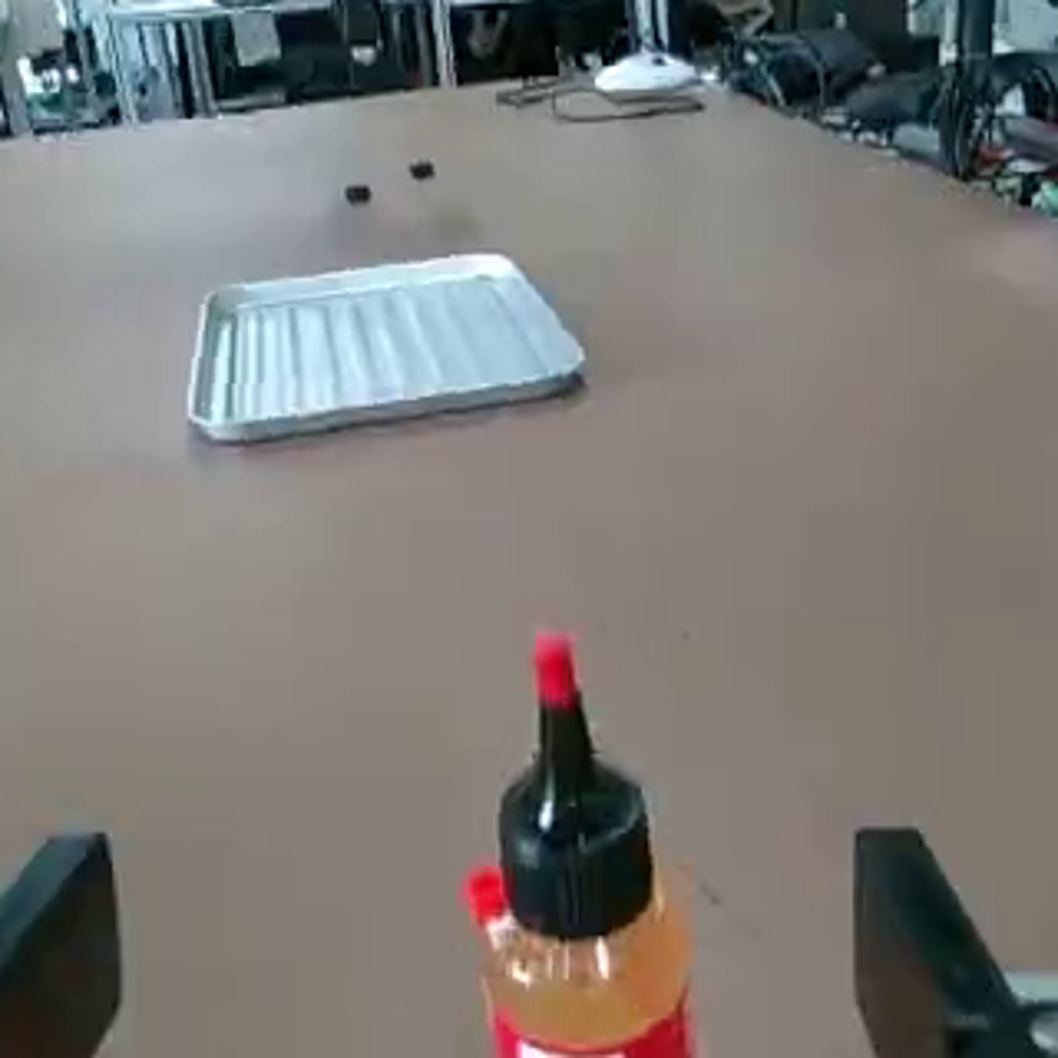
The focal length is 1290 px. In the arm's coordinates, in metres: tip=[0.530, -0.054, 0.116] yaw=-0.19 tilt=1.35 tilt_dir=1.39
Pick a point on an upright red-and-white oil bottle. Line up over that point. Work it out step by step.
Upright red-and-white oil bottle: at (580, 884)
Where the gripper would land: below the picture
Error right in the picture ≈ 0.009 m
Error up in the picture ≈ 0.021 m
Picture right, in the arm's axes = (cos(yaw), sin(yaw)) = (cos(-0.19), sin(-0.19)) = (0.982, -0.189)
Picture up, in the arm's axes = (-sin(yaw), cos(yaw)) = (0.189, 0.982)
Move = error right × picture right + error up × picture up = 0.009 × (0.982, -0.189) + 0.021 × (0.189, 0.982) = (0.013, 0.019) m
Target = tip + move = (0.530, -0.054) + (0.013, 0.019) = (0.543, -0.035) m
Distance to move = √(0.013² + 0.019²) = 0.023 m
Lined up to begin with (within 0.02 m)? 0.023 ≥ 0.02, so no
